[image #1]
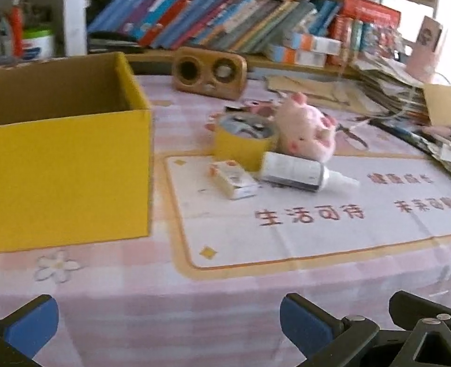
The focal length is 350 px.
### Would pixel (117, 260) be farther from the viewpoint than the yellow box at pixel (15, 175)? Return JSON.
{"answer": true}

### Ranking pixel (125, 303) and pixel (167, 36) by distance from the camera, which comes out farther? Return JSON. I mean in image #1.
{"answer": "pixel (167, 36)"}

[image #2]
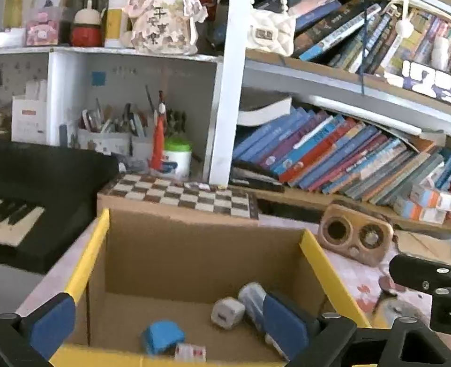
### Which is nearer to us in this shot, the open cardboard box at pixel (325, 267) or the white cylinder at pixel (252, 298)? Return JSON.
{"answer": "open cardboard box"}

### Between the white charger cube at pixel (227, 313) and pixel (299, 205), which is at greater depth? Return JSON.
{"answer": "pixel (299, 205)"}

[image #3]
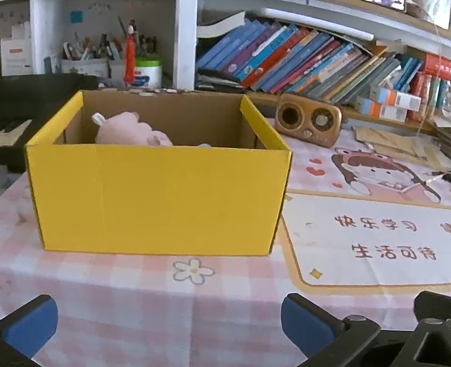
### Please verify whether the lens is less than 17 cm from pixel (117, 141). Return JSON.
{"answer": false}

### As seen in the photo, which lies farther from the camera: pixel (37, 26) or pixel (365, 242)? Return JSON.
{"answer": "pixel (37, 26)"}

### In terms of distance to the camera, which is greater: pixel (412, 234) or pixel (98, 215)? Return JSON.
{"answer": "pixel (412, 234)"}

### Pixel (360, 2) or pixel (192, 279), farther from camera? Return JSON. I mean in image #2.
{"answer": "pixel (360, 2)"}

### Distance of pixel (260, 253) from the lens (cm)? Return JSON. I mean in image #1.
{"answer_cm": 30}

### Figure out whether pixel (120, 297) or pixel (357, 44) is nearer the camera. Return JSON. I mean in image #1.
{"answer": "pixel (120, 297)"}

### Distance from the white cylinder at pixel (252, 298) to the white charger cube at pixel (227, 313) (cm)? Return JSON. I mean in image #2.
{"answer_cm": 4}

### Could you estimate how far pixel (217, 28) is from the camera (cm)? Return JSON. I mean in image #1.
{"answer_cm": 79}

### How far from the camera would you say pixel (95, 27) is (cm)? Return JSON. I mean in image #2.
{"answer_cm": 68}

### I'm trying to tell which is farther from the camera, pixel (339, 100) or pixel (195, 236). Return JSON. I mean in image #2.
{"answer": "pixel (339, 100)"}

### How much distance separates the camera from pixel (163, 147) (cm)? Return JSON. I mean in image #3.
{"answer_cm": 28}

